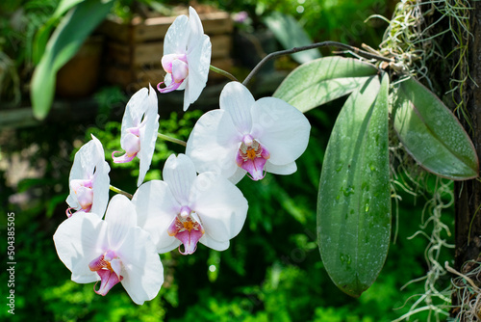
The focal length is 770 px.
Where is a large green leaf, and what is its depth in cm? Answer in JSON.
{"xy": [356, 191], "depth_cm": 63.8}
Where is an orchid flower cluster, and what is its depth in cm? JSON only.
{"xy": [184, 177], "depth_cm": 55.9}
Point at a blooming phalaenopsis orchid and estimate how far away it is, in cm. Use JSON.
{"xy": [248, 136], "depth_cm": 57.3}
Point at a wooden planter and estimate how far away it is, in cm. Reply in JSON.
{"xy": [149, 47], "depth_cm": 145.9}
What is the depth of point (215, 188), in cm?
55.2
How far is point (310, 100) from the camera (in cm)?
70.0
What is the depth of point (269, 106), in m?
0.57
